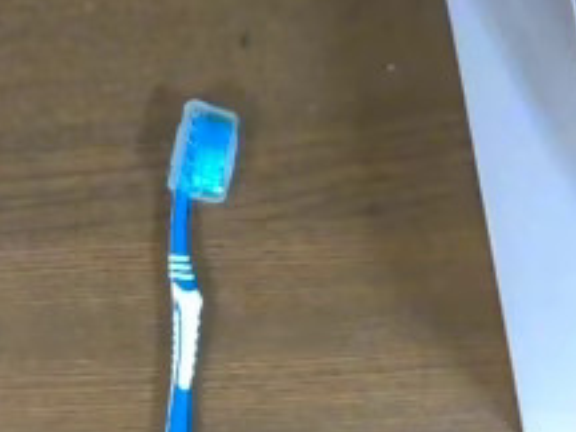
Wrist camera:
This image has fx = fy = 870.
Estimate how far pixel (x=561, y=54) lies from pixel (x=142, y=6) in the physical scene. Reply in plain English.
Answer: approx 16.3 cm
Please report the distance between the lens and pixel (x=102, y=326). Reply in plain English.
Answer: 33.0 cm or so.
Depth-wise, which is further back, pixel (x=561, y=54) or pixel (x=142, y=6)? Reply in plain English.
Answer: It's pixel (x=142, y=6).
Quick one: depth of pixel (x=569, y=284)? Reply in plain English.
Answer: Depth: 29.1 cm.
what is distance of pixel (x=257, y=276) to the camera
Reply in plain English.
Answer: Looks like 34.3 cm.
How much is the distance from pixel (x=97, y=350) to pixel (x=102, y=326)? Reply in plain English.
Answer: I'd say 1.0 cm.
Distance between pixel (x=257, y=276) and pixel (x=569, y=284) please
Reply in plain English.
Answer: I get 11.4 cm.
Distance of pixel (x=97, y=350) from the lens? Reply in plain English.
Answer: I'd say 32.8 cm.
